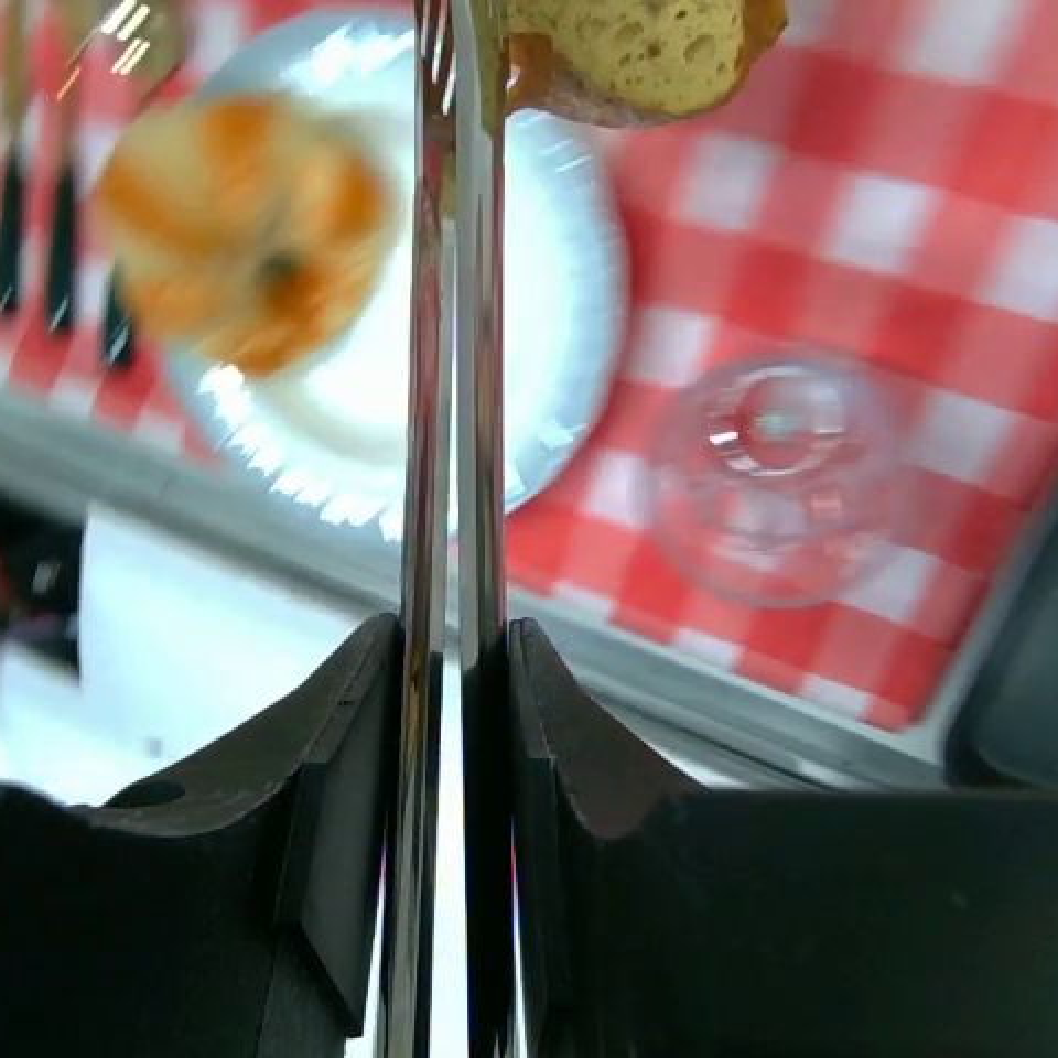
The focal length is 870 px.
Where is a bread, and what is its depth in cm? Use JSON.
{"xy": [239, 210], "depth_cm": 31.7}
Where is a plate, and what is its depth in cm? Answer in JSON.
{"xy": [318, 428], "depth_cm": 39.2}
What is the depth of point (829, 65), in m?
0.296
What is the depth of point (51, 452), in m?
0.482
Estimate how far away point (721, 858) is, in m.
0.032
